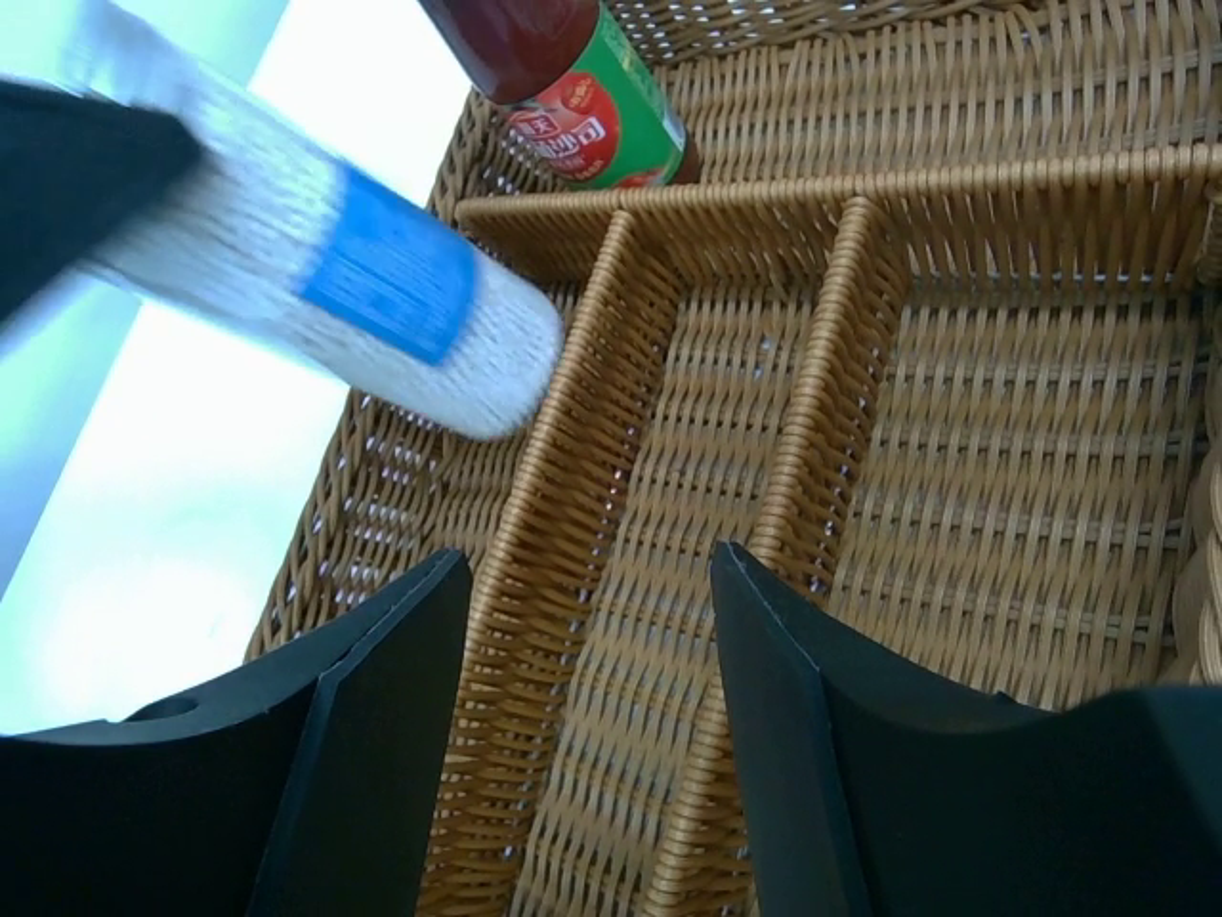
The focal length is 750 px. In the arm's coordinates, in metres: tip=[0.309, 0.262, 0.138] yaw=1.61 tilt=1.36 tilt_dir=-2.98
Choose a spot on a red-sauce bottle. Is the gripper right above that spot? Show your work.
Red-sauce bottle: pixel (554, 62)
Where the gripper would land: (785, 656)
Error right in the picture: about -0.023 m
Error up in the picture: about 0.182 m
Picture right, in the arm's axes = (cos(yaw), sin(yaw)) = (cos(1.61), sin(1.61)) = (-0.039, 0.999)
Picture up, in the arm's axes = (-sin(yaw), cos(yaw)) = (-0.999, -0.039)
Move = error right * picture right + error up * picture up = -0.023 * (-0.039, 0.999) + 0.182 * (-0.999, -0.039) = (-0.181, -0.030) m
Goal = tip + move = (0.309, 0.262) + (-0.181, -0.030) = (0.128, 0.232) m
Distance to move = sqrt((-0.181)^2 + (-0.030)^2) = 0.183 m
Lined up (within 0.02 m)? 0.183 >= 0.02, so no
